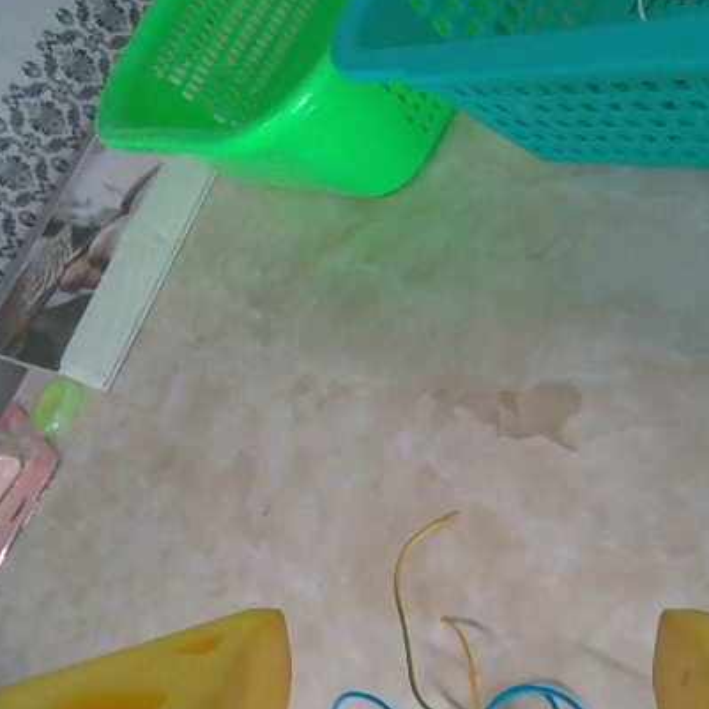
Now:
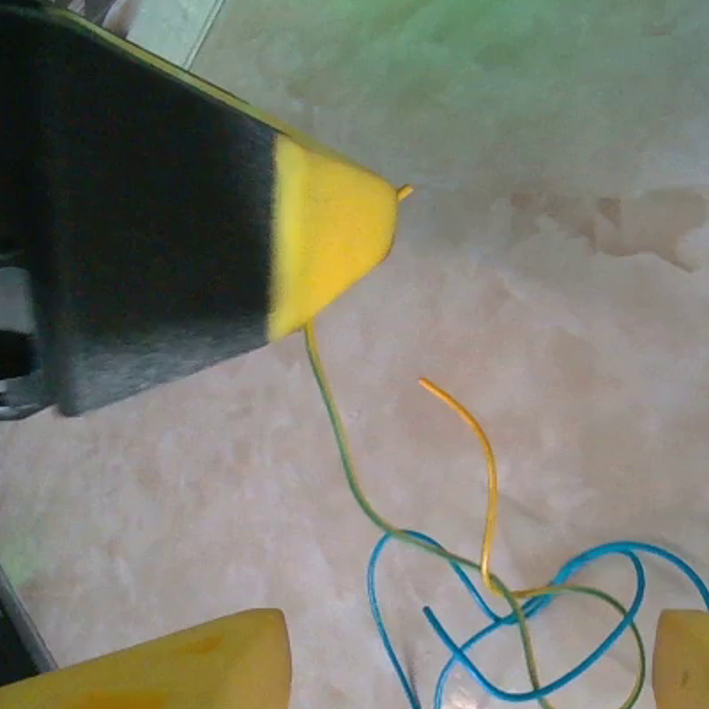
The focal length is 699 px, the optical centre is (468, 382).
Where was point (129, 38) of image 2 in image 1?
[112, 261]
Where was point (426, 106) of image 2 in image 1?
[363, 316]
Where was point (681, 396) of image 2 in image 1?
[572, 555]
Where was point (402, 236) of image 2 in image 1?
[347, 427]
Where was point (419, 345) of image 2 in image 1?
[366, 522]
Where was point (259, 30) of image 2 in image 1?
[222, 250]
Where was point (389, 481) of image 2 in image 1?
[346, 645]
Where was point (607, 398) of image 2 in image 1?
[516, 560]
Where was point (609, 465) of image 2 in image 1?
[521, 617]
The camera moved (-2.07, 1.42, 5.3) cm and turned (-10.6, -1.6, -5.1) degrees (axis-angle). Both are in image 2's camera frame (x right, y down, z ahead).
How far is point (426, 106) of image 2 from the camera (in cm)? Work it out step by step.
Match in image 1: (363, 316)
Lens distortion: small
With the camera's turn undone = (363, 316) rotated by (10.6, 1.6, 5.1) degrees = (392, 174)
Shift in y = 174 - 106 = 68 px
Pixels from centre = 174 - 382 = -208 px
Depth = (focal length * move down - pixels from centre * move ahead) / shift = (699 * 1.42 - (-208) * 5.3) / 68 = (992.58 - (-1102.4)) / 68 = 2094.98 / 68 = 30.8 cm
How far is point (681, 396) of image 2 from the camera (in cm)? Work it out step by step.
Match in image 1: (572, 555)
Lens distortion: small
With the camera's turn undone = (572, 555) rotated by (10.6, 1.6, 5.1) degrees = (579, 432)
Shift in x = 579 - 681 = -102 px
Pixels from centre = 579 - 468 = 111 px
Depth = (focal length * move right - pixels from centre * move ahead) / shift = (699 * (-2.07) - 111 * 5.3) / (-102) = (-1446.93 - 588.3) / (-102) = -2035.23 / (-102) = 20.0 cm
